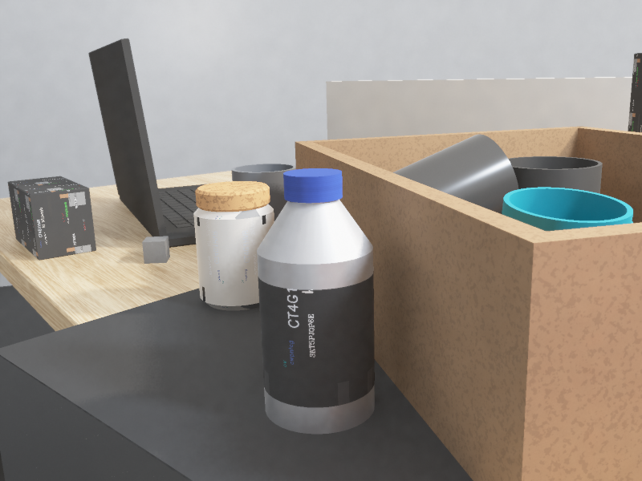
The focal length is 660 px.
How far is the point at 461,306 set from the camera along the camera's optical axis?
29.6cm

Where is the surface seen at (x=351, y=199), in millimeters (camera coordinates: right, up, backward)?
(21, 28, -447)

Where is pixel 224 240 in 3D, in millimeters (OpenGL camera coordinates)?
(-74, 0, -505)

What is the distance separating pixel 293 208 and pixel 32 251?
1.585 feet

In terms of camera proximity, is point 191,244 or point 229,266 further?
point 191,244

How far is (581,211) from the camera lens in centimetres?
39.9

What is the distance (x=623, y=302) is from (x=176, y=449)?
0.219 m

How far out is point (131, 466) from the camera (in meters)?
1.926

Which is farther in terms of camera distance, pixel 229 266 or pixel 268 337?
pixel 229 266

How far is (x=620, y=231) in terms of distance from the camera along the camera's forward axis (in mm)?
247

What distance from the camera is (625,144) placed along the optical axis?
0.599 meters

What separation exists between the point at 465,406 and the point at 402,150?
36.1cm

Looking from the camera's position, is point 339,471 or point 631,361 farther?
point 339,471

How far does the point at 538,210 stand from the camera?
1.328ft

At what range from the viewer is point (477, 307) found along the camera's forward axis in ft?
0.921

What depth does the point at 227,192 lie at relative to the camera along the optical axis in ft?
1.642

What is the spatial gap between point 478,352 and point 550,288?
0.055 metres

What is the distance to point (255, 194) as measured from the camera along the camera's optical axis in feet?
1.663

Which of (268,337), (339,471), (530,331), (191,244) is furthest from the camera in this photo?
(191,244)

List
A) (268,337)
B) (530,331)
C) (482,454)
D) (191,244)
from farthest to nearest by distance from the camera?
(191,244) → (268,337) → (482,454) → (530,331)

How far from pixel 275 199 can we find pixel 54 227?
0.793 feet

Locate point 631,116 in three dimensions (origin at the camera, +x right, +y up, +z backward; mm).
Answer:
(317, 127, -679)

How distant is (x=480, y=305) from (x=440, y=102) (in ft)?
3.071
